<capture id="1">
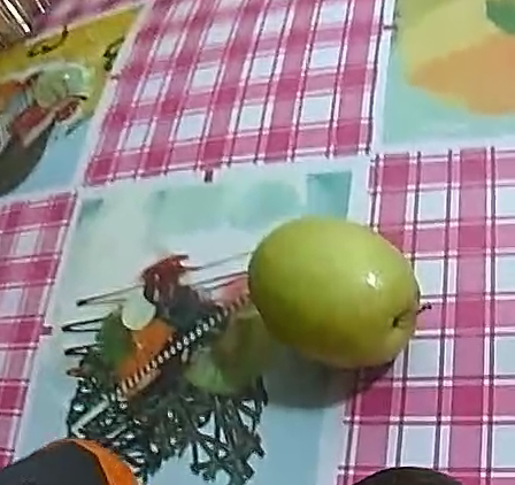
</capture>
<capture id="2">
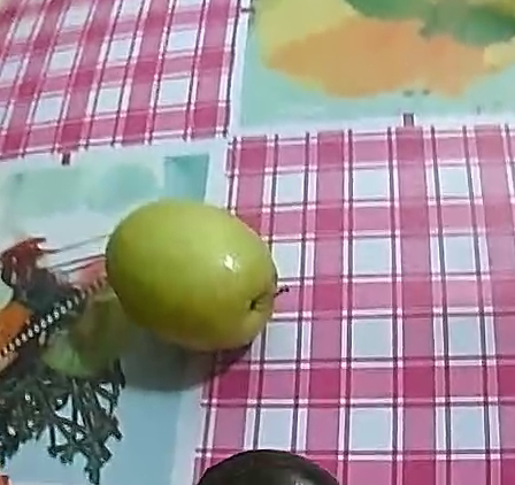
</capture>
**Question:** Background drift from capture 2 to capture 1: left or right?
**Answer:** right

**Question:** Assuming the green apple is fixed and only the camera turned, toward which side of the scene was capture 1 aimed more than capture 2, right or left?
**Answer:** left

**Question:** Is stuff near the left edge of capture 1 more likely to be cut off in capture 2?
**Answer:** yes

